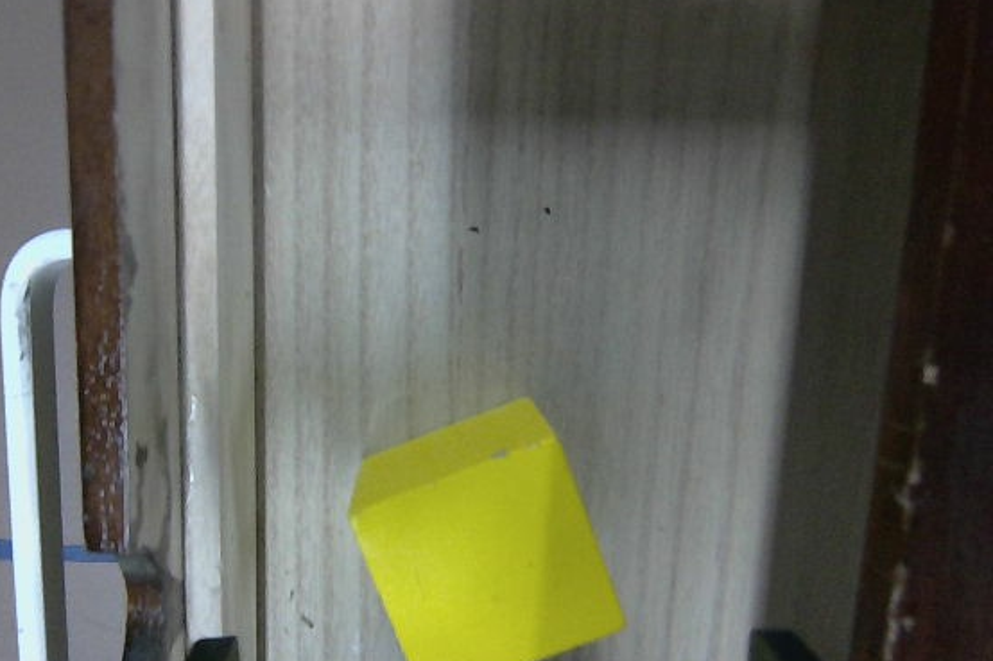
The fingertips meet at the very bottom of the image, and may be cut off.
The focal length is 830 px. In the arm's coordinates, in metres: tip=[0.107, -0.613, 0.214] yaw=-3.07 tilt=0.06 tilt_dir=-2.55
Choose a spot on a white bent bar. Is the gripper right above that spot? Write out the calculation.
White bent bar: pixel (43, 260)
Where the gripper would land: (474, 600)
Error right in the picture ≈ -0.098 m
Error up in the picture ≈ 0.078 m
Picture right, in the arm's axes = (cos(yaw), sin(yaw)) = (cos(-3.07), sin(-3.07)) = (-0.997, -0.072)
Picture up, in the arm's axes = (-sin(yaw), cos(yaw)) = (0.072, -0.997)
Move = error right * picture right + error up * picture up = -0.098 * (-0.997, -0.072) + 0.078 * (0.072, -0.997) = (0.103, -0.071) m
Goal = tip + move = (0.107, -0.613) + (0.103, -0.071) = (0.210, -0.684) m
Length of the move = sqrt(0.103^2 + (-0.071)^2) = 0.125 m
Lined up (within 0.02 m)? 0.125 >= 0.02, so no
